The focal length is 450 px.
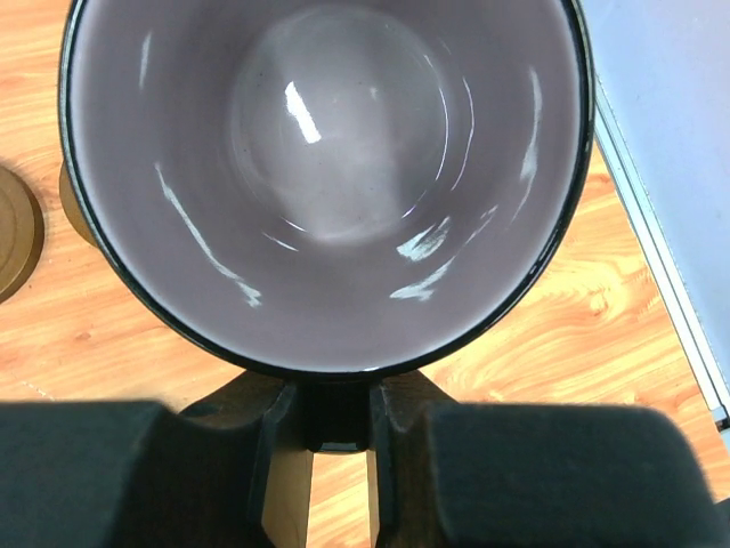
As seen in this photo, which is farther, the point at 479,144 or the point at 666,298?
the point at 666,298

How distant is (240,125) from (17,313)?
0.895ft

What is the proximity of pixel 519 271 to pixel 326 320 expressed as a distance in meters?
0.040

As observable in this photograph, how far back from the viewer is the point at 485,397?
0.316 meters

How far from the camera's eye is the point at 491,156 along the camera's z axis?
3.85 inches

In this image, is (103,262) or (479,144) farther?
(103,262)

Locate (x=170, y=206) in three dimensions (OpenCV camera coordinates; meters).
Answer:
(-0.040, -0.014, 0.093)

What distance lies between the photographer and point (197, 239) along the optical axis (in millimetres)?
96

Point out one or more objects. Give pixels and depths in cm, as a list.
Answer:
- grey-purple mug [331,171]: 12.1 cm

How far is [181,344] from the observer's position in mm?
299

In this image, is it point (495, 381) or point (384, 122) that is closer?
point (384, 122)

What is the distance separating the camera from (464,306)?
8.5 centimetres

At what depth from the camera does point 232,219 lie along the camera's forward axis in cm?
10.8

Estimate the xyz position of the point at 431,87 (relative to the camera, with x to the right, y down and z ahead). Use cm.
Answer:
(1.8, -4.6, 11.1)

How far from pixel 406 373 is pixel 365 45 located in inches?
3.22

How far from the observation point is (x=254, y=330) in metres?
0.089

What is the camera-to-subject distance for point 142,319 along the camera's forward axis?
299mm

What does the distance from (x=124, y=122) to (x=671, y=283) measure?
0.414 m
